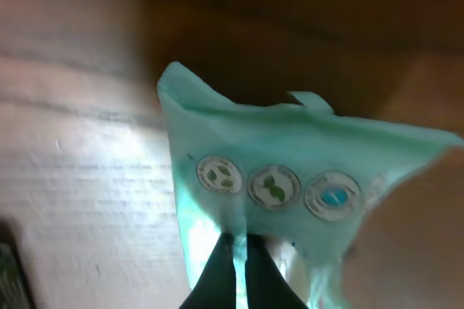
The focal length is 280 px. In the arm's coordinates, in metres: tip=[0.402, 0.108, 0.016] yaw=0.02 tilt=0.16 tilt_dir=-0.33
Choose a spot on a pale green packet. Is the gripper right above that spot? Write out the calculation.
Pale green packet: at (286, 167)
Spot straight below the gripper: (226, 232)
Error right in the picture: about 0.022 m
Error up in the picture: about 0.026 m
Picture right, in the arm's axes = (cos(yaw), sin(yaw)) = (cos(0.02), sin(0.02)) = (1.000, 0.020)
Picture up, in the arm's axes = (-sin(yaw), cos(yaw)) = (-0.020, 1.000)
Move = error right * picture right + error up * picture up = 0.022 * (1.000, 0.020) + 0.026 * (-0.020, 1.000) = (0.021, 0.026) m
Target = tip + move = (0.402, 0.108) + (0.021, 0.026) = (0.423, 0.134) m
Distance to move = sqrt(0.021^2 + 0.026^2) = 0.033 m
Lined up (within 0.02 m)? 0.033 >= 0.02, so no
